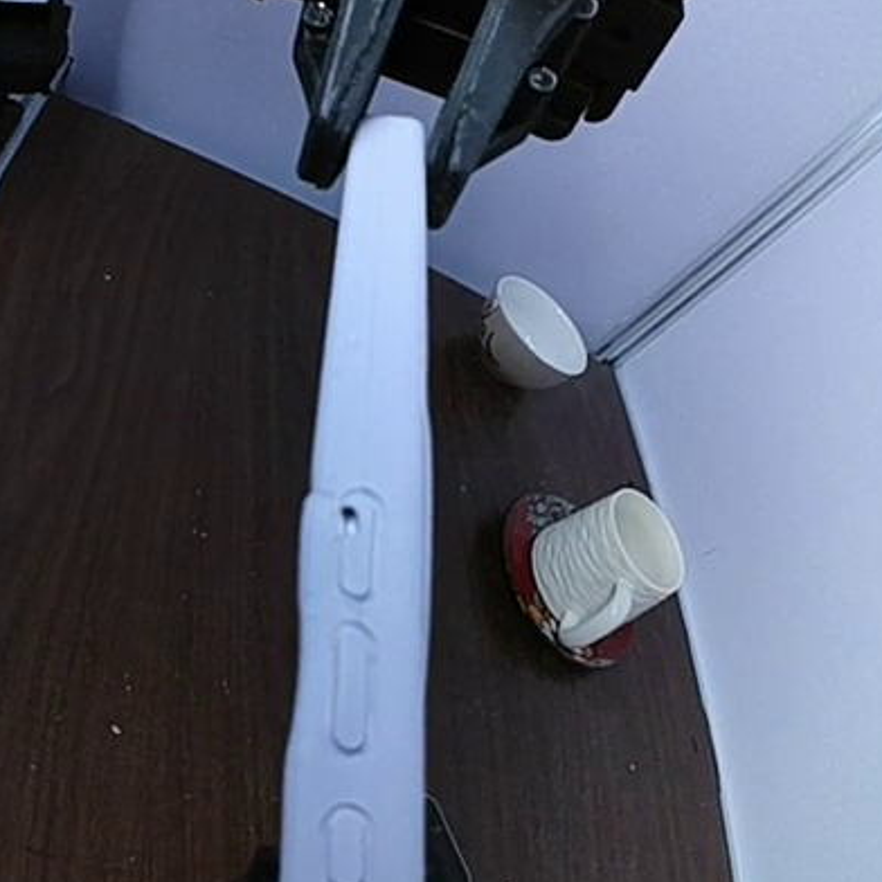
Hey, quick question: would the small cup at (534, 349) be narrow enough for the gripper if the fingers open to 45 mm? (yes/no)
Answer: no
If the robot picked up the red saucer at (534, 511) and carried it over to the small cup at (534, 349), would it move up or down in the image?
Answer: up
